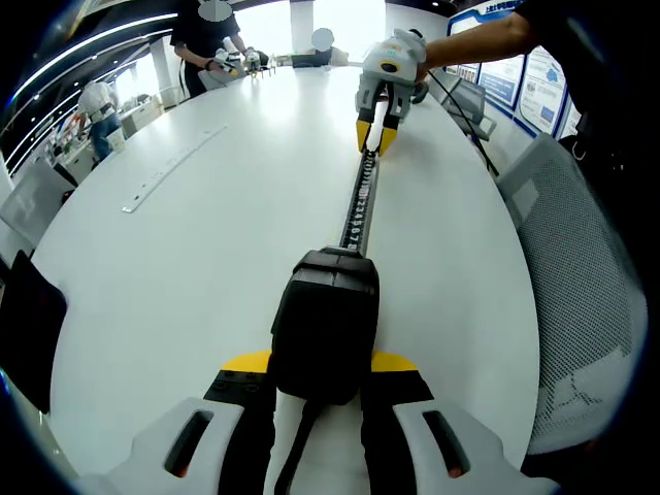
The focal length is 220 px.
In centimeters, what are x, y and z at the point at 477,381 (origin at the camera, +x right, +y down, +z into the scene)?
(13.0, 11.1, 12.6)

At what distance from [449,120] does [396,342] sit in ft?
2.203

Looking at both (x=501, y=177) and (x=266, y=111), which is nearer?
(x=501, y=177)

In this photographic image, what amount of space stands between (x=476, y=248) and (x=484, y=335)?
0.347ft

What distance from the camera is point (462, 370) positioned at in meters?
0.134

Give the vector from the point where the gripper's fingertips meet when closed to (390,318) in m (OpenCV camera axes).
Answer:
(0.049, -0.004, 0.051)

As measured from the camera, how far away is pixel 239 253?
203mm

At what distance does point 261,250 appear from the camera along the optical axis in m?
0.205

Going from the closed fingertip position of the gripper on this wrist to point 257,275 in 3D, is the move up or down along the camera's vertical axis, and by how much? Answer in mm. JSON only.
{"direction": "up", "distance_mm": 36}

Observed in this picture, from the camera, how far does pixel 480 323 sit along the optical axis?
6.21 inches

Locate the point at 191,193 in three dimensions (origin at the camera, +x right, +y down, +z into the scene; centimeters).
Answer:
(-19.5, -8.3, 26.4)

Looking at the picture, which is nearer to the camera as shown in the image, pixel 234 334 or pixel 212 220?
pixel 234 334

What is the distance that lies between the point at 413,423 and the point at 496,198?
1.209ft

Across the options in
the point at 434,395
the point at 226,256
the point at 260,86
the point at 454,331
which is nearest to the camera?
the point at 434,395

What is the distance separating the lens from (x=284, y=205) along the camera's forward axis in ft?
0.797

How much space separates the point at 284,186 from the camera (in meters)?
0.264

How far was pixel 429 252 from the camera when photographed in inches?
8.11

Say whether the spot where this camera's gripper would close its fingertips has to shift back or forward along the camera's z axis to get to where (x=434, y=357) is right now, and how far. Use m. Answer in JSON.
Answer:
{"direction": "forward", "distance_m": 0.028}

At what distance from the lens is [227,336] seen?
0.154 meters

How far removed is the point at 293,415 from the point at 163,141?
0.663 m

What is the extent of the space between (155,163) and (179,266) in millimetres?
340

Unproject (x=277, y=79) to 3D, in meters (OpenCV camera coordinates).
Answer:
(-0.237, -0.845, 0.811)

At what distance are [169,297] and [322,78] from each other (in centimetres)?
108.1

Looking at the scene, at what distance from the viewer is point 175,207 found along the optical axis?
246 millimetres

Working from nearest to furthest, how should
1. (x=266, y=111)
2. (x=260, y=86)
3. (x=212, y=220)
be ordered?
(x=212, y=220)
(x=266, y=111)
(x=260, y=86)

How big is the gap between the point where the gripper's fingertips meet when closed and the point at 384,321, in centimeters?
6.5

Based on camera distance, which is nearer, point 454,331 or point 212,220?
point 454,331
